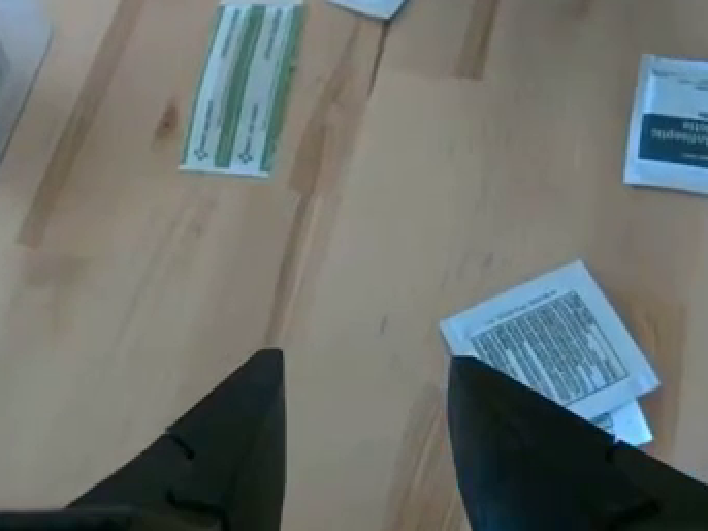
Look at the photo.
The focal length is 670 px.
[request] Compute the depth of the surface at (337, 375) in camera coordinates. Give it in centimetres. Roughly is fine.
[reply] 24 centimetres from the camera.
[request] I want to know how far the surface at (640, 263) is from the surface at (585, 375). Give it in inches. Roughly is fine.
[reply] It's about 2 inches.
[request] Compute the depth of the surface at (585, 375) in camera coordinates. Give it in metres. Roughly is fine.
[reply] 0.23 metres from the camera.
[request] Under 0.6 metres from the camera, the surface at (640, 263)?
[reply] Yes
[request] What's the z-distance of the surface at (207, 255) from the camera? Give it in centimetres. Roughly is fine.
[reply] 26 centimetres.
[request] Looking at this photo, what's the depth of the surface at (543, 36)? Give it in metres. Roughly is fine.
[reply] Looks like 0.28 metres.
